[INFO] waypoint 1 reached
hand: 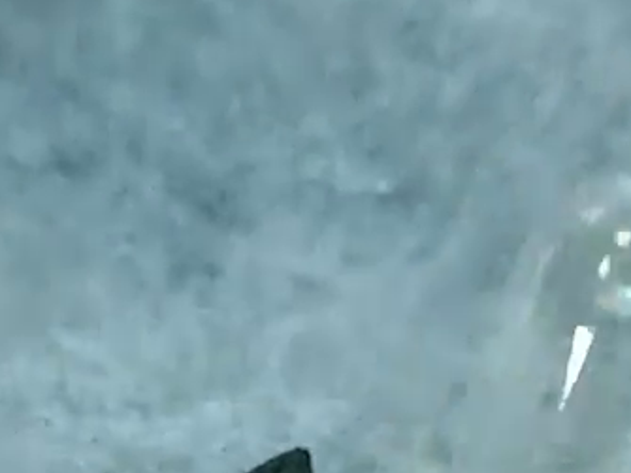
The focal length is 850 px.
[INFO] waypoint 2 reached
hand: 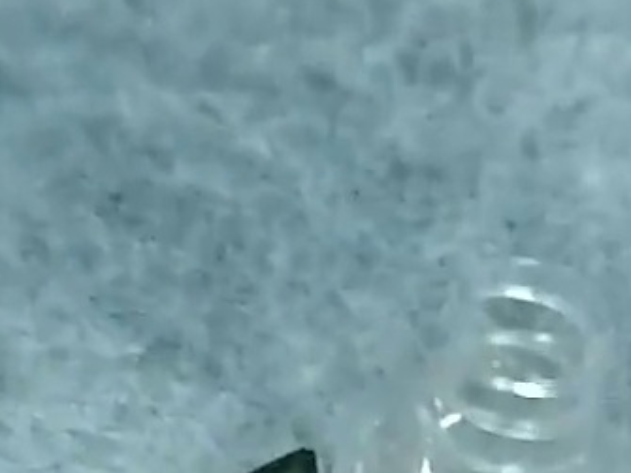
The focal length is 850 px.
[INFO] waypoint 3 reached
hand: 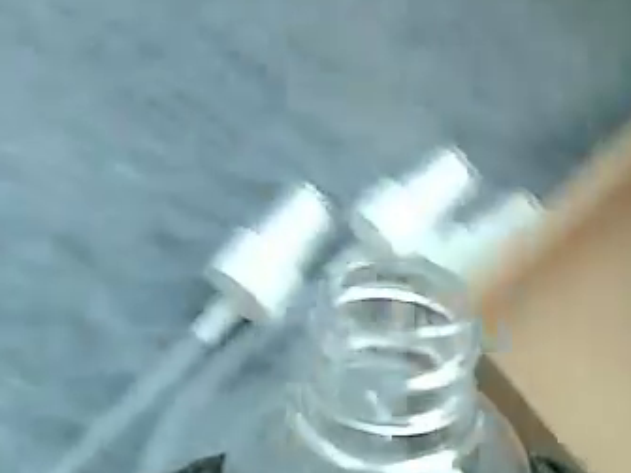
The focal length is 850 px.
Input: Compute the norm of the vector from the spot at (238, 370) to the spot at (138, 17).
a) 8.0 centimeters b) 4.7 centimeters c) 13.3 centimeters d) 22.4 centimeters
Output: c
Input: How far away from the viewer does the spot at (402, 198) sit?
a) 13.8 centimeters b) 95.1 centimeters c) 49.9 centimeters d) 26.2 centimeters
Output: d
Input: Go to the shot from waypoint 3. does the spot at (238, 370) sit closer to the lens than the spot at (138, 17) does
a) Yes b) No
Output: a
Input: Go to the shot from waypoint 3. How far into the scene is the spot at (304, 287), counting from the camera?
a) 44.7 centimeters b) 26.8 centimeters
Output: b
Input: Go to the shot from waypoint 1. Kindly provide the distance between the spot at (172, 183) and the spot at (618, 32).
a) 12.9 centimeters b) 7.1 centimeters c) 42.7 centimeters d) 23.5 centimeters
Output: b
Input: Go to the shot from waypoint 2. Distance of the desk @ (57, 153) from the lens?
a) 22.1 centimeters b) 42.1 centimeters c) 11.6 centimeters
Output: c
